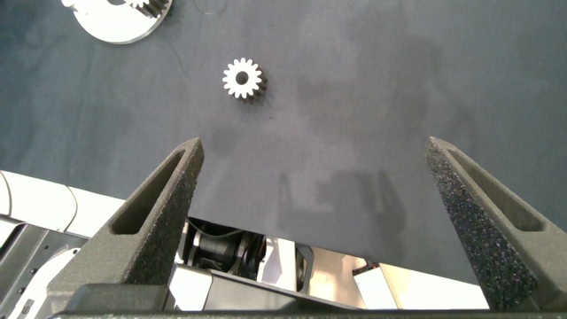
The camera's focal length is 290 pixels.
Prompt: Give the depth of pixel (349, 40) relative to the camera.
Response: About 30.3 cm from the camera.

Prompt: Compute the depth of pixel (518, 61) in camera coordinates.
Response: Pixel (518, 61) sits about 27.4 cm away.

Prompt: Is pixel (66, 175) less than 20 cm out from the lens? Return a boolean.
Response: false

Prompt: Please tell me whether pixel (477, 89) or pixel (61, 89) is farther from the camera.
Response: The farther one is pixel (61, 89).

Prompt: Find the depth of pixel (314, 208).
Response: Close to 30.7 cm.

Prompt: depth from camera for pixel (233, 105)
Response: 32.6 cm or so.

